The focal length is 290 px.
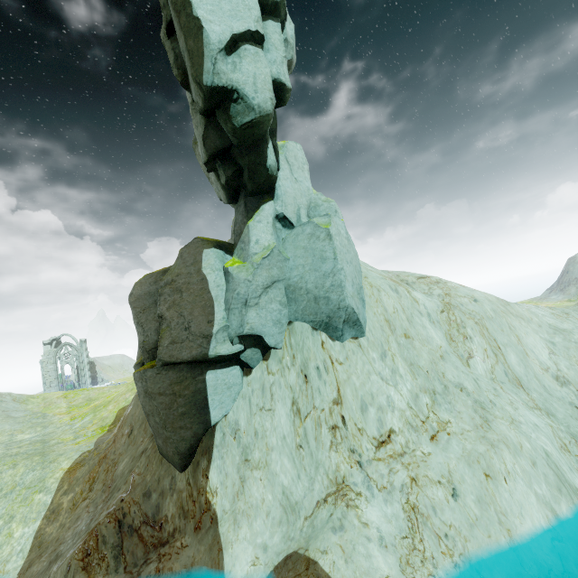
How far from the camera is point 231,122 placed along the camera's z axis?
11922mm

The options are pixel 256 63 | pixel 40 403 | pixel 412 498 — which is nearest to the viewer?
pixel 412 498

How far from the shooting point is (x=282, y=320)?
580 inches

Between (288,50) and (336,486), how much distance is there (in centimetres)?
2028

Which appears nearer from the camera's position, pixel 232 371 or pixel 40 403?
pixel 232 371

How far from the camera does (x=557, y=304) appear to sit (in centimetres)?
3716

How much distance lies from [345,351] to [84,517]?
15809mm

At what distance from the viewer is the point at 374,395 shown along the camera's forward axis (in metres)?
13.4

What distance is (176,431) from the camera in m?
13.8

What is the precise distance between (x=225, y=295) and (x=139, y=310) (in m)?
5.37

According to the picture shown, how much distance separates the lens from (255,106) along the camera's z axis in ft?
37.9

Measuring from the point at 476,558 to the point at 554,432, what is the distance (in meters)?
6.56

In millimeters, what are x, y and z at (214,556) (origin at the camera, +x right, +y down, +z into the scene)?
(-3011, 10822, 11680)

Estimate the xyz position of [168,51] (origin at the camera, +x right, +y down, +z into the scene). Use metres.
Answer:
(-5.30, -10.47, 12.71)

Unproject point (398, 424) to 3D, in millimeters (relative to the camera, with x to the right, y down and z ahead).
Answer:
(4832, 5985, 12727)

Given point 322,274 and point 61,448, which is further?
point 61,448

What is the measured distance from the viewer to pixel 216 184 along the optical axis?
16.5 metres

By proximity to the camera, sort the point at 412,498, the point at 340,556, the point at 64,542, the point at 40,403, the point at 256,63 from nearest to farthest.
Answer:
the point at 340,556
the point at 412,498
the point at 256,63
the point at 64,542
the point at 40,403

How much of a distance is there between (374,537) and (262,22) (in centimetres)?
2082

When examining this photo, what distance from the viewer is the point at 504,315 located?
16312mm

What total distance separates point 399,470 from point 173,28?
2044cm

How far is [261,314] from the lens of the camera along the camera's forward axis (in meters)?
14.1

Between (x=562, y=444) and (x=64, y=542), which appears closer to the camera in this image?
(x=562, y=444)
